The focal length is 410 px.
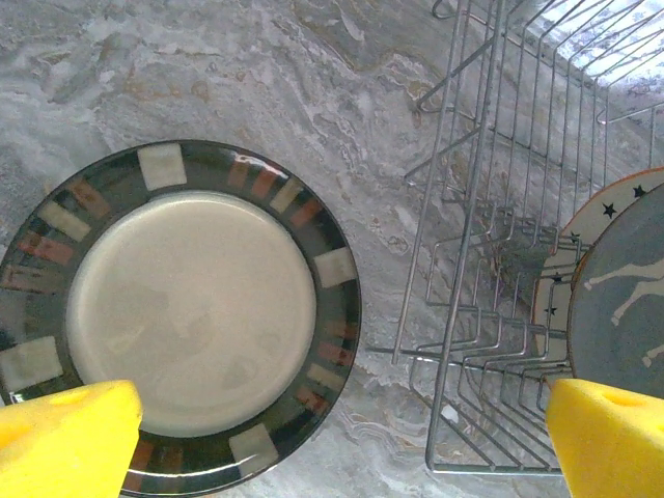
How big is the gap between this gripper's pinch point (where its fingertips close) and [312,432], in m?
0.211

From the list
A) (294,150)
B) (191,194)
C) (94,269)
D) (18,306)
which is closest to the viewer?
(18,306)

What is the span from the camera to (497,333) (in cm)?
40.1

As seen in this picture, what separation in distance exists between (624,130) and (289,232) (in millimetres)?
513

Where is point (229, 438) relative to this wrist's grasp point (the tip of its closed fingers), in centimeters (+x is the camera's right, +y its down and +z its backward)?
(-7.2, 8.9, -17.4)

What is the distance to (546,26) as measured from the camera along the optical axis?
0.473 meters

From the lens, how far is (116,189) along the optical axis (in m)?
0.249

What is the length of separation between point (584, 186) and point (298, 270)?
39.3 cm

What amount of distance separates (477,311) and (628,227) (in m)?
0.148

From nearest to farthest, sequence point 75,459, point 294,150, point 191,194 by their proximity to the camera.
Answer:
1. point 75,459
2. point 191,194
3. point 294,150

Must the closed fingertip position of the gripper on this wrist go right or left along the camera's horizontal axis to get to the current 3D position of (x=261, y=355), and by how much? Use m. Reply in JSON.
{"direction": "left", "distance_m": 0.055}

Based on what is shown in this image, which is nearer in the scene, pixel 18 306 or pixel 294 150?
pixel 18 306

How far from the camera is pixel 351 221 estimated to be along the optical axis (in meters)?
0.345

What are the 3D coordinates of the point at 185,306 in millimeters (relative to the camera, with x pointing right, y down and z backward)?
(-101, 38, -271)

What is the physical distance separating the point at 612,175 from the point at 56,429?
0.622 m

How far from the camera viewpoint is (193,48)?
30.0 cm

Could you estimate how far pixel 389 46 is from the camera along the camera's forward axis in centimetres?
38.3

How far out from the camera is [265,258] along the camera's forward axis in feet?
0.974

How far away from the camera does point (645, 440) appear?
2.52 inches

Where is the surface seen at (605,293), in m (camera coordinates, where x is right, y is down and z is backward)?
(0.197, 0.032, -0.295)

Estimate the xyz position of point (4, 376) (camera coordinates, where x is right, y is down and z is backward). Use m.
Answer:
(-0.176, 0.067, -0.213)

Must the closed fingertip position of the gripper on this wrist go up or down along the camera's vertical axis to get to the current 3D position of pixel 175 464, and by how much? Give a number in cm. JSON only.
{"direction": "down", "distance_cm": 9.7}

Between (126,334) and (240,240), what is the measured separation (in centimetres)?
9.5

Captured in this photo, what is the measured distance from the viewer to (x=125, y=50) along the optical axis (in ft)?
0.916

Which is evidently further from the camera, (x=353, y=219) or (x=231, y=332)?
(x=353, y=219)

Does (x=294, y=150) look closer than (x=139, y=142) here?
No

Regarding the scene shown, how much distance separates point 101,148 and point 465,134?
32.7 cm
